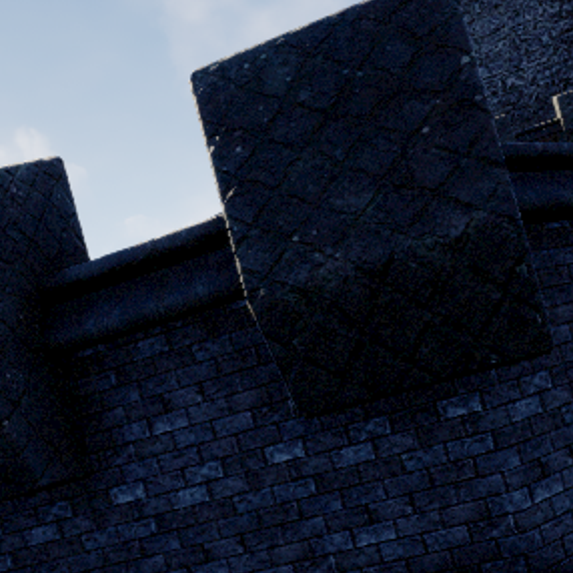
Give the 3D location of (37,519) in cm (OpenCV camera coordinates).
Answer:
(-160, 156, 448)

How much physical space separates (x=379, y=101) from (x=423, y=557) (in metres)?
2.47

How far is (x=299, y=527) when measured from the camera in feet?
12.4

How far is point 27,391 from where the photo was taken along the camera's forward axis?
13.5 ft

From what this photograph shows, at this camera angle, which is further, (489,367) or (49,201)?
(49,201)

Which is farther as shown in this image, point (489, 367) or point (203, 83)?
point (203, 83)

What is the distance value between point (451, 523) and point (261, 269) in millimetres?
1772

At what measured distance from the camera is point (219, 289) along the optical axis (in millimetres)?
3907

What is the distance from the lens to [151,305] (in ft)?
13.4

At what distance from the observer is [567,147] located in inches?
159

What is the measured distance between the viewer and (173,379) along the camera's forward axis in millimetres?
4185

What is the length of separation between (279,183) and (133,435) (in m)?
1.99

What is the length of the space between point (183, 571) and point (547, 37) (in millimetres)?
28202

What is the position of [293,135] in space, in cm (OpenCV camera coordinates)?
(6, -70, 324)

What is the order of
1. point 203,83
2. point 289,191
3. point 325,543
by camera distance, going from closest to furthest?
point 289,191, point 203,83, point 325,543

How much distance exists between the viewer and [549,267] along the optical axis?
3.84 meters

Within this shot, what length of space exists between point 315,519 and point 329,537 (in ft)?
0.45

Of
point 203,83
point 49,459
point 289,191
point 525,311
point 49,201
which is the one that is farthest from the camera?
point 49,201

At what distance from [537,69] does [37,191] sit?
86.7ft

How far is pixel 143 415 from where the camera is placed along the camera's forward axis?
4.24m

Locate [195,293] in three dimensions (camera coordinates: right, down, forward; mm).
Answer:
(-500, 64, 3962)

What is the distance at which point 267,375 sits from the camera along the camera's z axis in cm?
395

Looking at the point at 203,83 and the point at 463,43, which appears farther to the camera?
the point at 203,83
